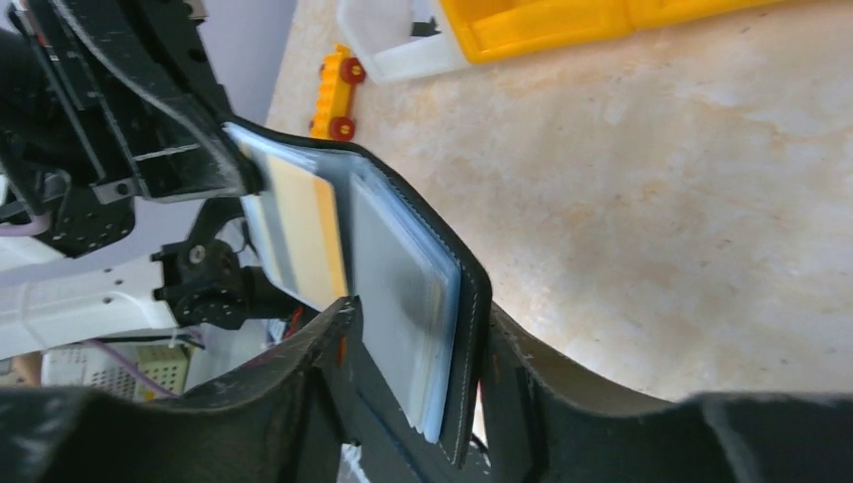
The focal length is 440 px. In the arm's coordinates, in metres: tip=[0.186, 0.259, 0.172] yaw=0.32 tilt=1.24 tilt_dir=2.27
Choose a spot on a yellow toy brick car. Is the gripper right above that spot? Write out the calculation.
Yellow toy brick car: at (342, 69)
Spot straight below the gripper: (415, 304)
Gap right in the image ≈ -0.256 m
Gap up in the image ≈ 0.267 m
Image right, in the arm's axes = (cos(yaw), sin(yaw)) = (cos(0.32), sin(0.32)) = (0.949, 0.315)
Image up, in the arm's axes = (-sin(yaw), cos(yaw)) = (-0.315, 0.949)
Move = gap right × image right + gap up × image up = -0.256 × (0.949, 0.315) + 0.267 × (-0.315, 0.949) = (-0.327, 0.173) m
Target = tip + move = (0.186, 0.259) + (-0.327, 0.173) = (-0.141, 0.432) m
Length of the move = √((-0.327)² + 0.173²) = 0.370 m
Lined up (within 0.02 m)? 0.370 ≥ 0.02, so no
